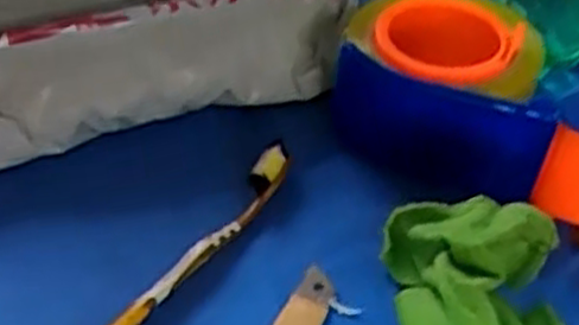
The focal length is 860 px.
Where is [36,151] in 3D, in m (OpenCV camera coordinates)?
(-0.140, -0.007, 0.466)

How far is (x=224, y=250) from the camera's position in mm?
434

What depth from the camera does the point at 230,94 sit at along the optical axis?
49.0cm

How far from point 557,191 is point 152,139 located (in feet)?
0.70

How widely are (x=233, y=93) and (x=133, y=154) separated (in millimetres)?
66

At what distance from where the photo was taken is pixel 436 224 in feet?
1.36

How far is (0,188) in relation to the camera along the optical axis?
455 millimetres

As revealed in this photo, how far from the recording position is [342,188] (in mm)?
479

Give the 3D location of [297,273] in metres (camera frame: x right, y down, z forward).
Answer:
(0.003, 0.055, 0.429)

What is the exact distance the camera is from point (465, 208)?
0.41 meters

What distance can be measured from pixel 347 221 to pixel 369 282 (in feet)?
0.14

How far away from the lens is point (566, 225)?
1.482ft

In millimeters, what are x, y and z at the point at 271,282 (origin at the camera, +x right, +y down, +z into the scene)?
(-9, 59, 424)

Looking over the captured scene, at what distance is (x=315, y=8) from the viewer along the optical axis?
51.0 cm

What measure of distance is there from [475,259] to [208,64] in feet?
0.61

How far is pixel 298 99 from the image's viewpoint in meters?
0.51

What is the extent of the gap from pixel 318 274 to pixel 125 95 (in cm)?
14.3
